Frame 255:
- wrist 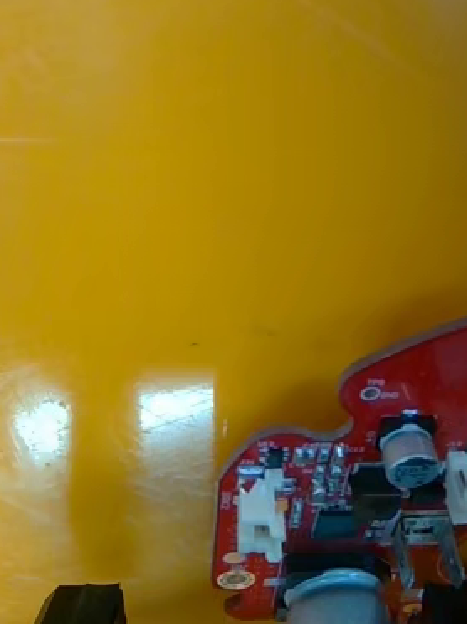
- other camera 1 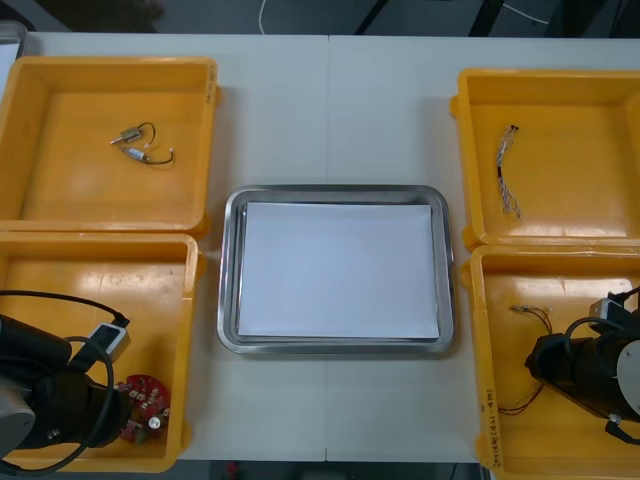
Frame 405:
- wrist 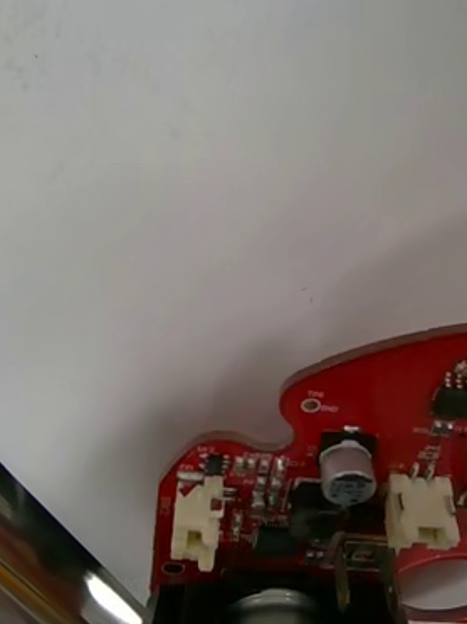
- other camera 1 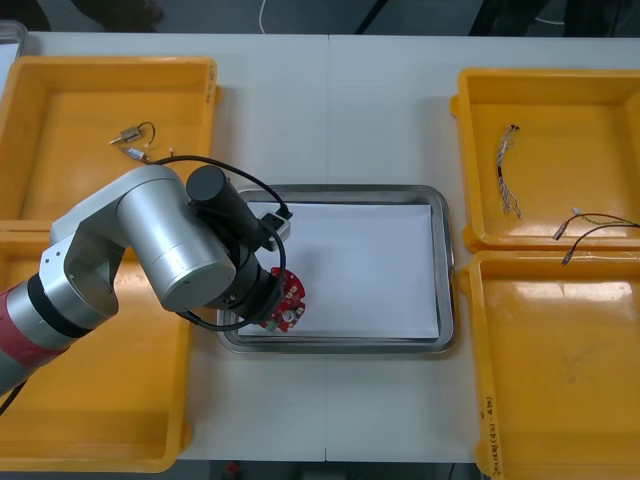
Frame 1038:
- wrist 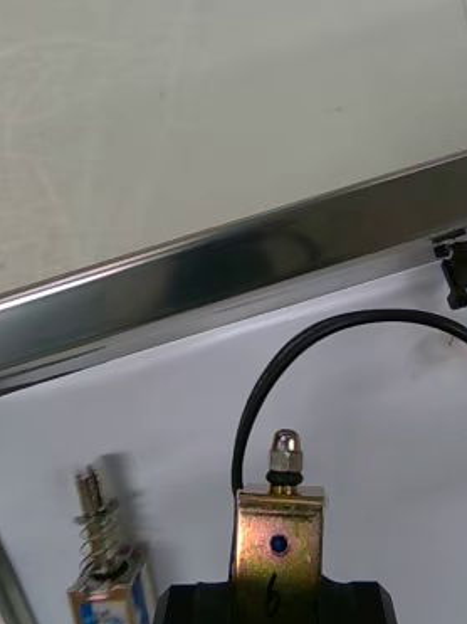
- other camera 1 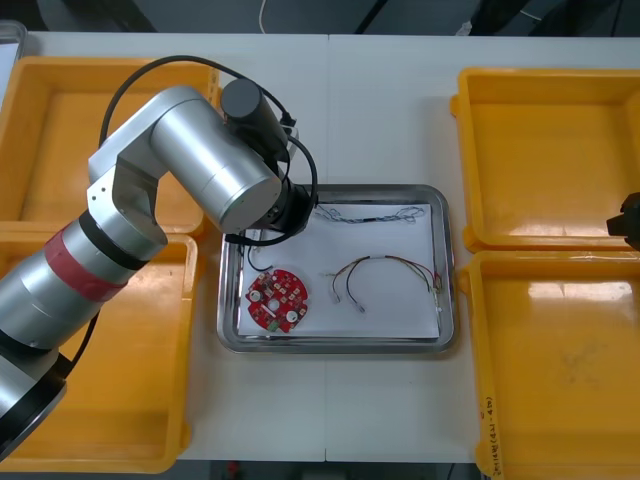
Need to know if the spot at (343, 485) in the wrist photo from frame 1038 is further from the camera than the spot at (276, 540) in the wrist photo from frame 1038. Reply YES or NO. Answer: YES
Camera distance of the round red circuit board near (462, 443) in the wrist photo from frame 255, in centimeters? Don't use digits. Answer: Eight centimetres
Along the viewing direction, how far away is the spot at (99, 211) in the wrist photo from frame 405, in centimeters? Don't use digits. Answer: Ten centimetres
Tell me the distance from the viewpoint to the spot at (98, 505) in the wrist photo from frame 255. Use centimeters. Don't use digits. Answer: Ten centimetres
